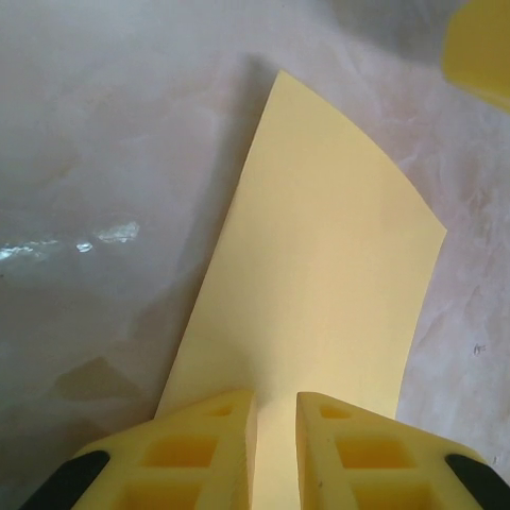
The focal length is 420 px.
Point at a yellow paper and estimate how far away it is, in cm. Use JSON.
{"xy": [311, 298], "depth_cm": 11.3}
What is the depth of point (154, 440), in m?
0.070
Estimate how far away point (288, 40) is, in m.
0.104
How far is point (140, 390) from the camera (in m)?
0.082
